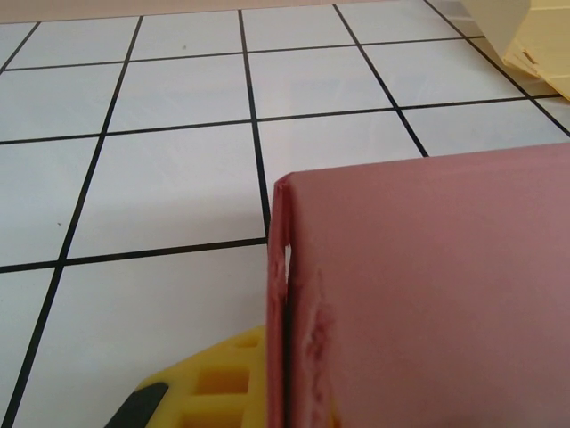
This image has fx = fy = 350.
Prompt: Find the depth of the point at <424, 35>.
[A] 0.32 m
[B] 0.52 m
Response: [A] 0.32 m

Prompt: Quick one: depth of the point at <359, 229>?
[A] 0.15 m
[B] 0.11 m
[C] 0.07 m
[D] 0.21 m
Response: [C] 0.07 m

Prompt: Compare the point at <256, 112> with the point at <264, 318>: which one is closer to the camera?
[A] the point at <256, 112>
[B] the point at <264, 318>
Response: [B] the point at <264, 318>

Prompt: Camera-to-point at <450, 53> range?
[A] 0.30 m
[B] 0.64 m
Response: [A] 0.30 m

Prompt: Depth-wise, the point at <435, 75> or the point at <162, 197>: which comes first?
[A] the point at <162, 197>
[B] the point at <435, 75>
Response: [A] the point at <162, 197>

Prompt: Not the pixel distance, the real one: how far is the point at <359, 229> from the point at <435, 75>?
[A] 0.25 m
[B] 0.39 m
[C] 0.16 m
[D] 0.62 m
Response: [A] 0.25 m

